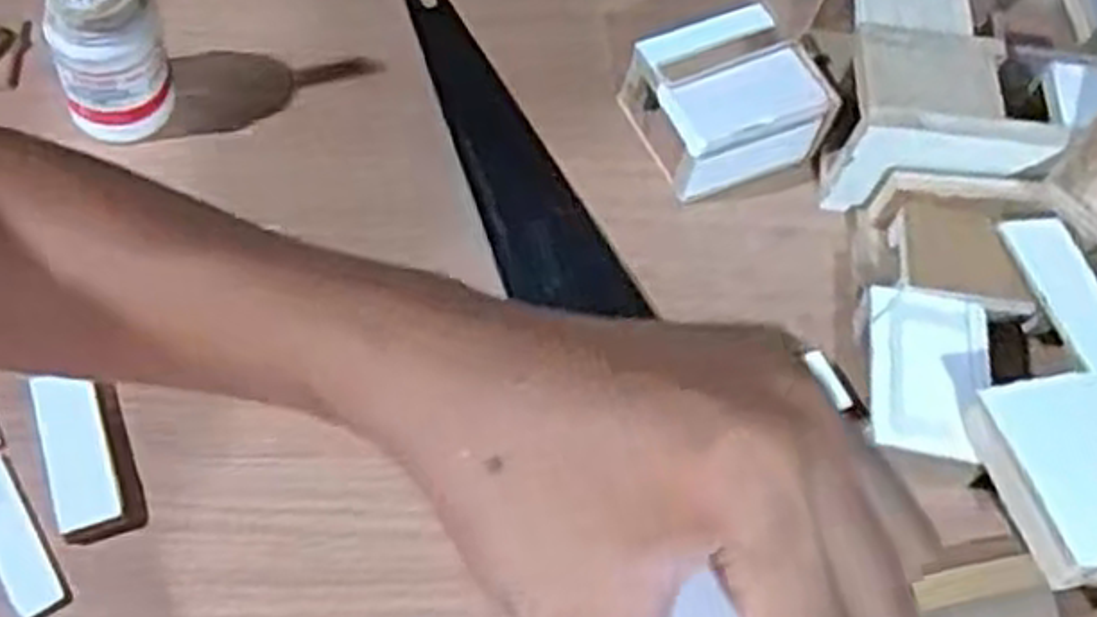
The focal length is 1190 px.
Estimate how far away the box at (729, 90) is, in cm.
91.3
